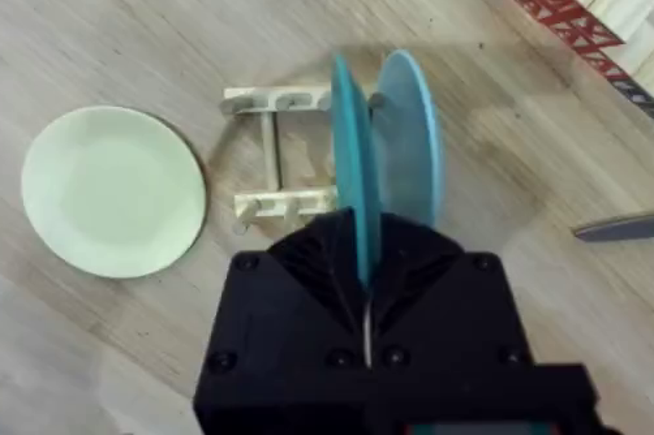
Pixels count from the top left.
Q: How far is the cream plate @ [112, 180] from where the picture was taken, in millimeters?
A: about 313 mm
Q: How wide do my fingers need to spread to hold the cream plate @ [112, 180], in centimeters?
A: about 11.5 cm
